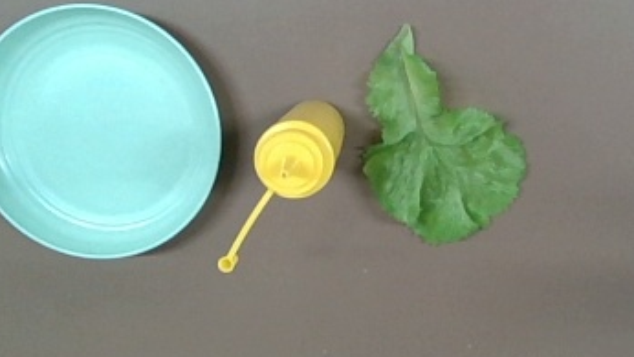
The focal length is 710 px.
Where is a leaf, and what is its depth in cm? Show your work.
Pixel: (442, 169)
Edge pixels: (368, 89), (494, 217)
Size in pixels = √((494 - 368)² + (217 - 89)²) = 180 px
Physical size ≈ 14.2 cm
Depth = focal length × physical size / size in pixels = 710 × 14.2 / 180 = 56.0 cm
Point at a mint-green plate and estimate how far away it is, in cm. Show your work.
Pixel: (92, 123)
Edge pixels: (93, 6), (93, 257)
Size in pixels = 257 - 6 = 251 px
Physical size ≈ 19.6 cm
Depth = focal length × physical size / size in pixels = 710 × 19.6 / 251 = 55.4 cm
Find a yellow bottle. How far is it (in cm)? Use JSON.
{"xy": [295, 151], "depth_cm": 41.0}
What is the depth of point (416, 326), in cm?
58.7
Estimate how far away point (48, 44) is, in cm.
54.5
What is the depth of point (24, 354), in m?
0.598
